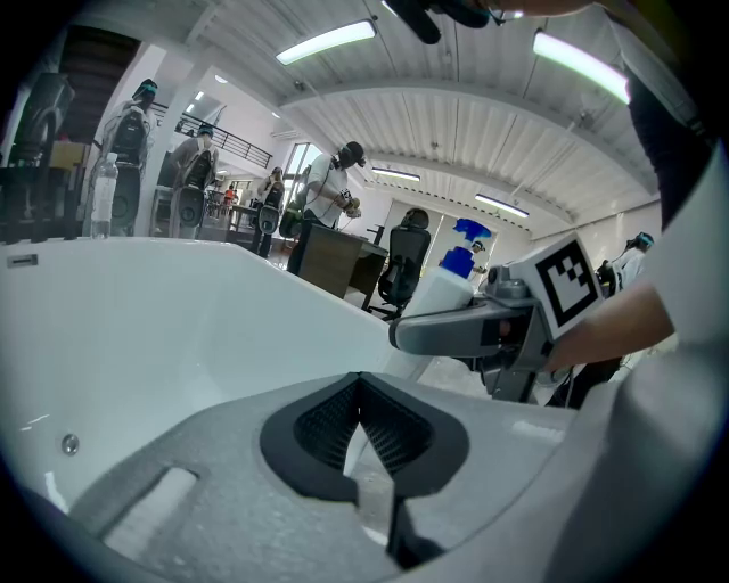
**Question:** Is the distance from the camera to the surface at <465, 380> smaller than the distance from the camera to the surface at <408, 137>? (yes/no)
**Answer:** Yes

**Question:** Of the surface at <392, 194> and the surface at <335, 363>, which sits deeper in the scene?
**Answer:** The surface at <392, 194>

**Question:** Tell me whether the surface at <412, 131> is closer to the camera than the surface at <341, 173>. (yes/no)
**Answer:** No

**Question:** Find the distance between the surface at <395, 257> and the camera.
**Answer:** 164 centimeters

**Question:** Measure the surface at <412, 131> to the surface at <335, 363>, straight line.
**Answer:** 347 centimeters

